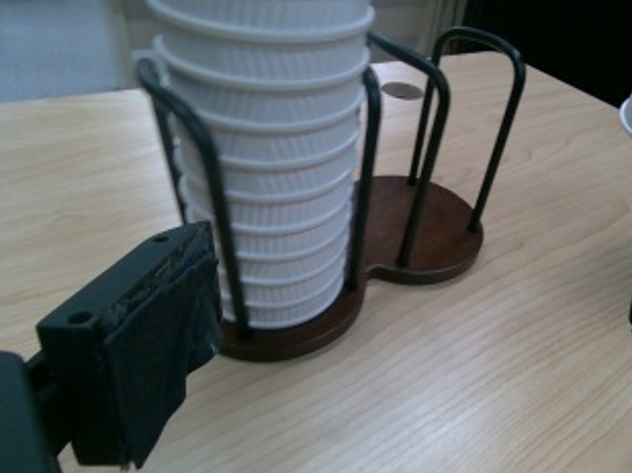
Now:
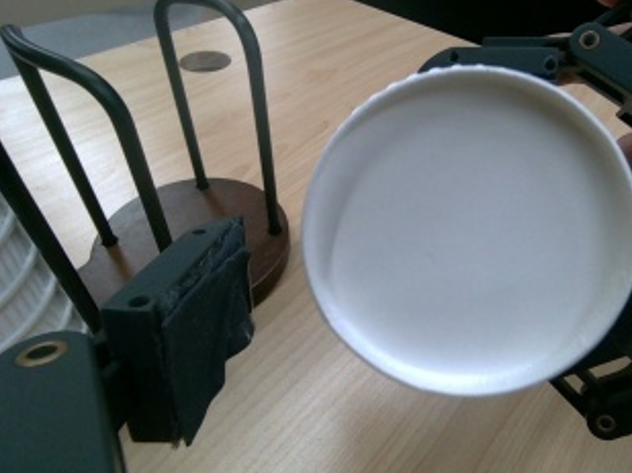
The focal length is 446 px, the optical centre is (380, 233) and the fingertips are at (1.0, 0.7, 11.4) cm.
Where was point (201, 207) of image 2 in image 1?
[410, 199]
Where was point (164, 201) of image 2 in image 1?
[381, 188]
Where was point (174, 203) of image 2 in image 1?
[389, 191]
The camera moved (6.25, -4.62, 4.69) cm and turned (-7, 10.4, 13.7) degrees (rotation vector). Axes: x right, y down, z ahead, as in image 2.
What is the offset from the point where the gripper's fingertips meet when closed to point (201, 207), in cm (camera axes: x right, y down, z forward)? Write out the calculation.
Match in image 1: (410, 199)
Lens distortion: small
Without the rotation = (410, 199) rotated by (7, -10.4, -13.7) degrees = (313, 147)
Shift in x = 313 − 201 = 112 px
Pixels from centre = 313 − 380 = -67 px
Depth = (focal length × move right − pixels from centre × move ahead) / shift = (446 × 6.25 − (-67) × 4.69) / 112 = (2787.5 − (-314.23)) / 112 = 3101.73 / 112 = 27.7 cm
Right of the camera = (x − centre x) × depth / focal length = (201 − 380) × 27.7 / 446 = -11.1 cm
Down from the camera = (y − centre y) × depth / focal length = (207 − 233) × 27.7 / 446 = -1.6 cm
From the fingertips = (right, down, depth) − fingertips = (-11.1, -1.6, 27.7) − (1.0, 0.7, 11.4) = (-12.1, -2.3, 16.3) cm
Between the fingers? no
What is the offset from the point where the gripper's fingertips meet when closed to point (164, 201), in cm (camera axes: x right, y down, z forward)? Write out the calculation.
Match in image 1: (381, 188)
Lens distortion: small
Without the rotation = (381, 188) rotated by (7, -10.4, -13.7) degrees = (281, 142)
Shift in x = 281 − 164 = 117 px
Pixels from centre = 281 − 380 = -99 px
Depth = (focal length × move right − pixels from centre × move ahead) / shift = (446 × 6.25 − (-99) × 4.69) / 117 = (2787.5 − (-464.31)) / 117 = 3251.81 / 117 = 27.8 cm
Right of the camera = (x − centre x) × depth / focal length = (164 − 380) × 27.8 / 446 = -13.5 cm
Down from the camera = (y − centre y) × depth / focal length = (201 − 233) × 27.8 / 446 = -2.0 cm
From the fingertips = (right, down, depth) − fingertips = (-13.5, -2.0, 27.8) − (1.0, 0.7, 11.4) = (-14.5, -2.7, 16.4) cm
Between the fingers? no
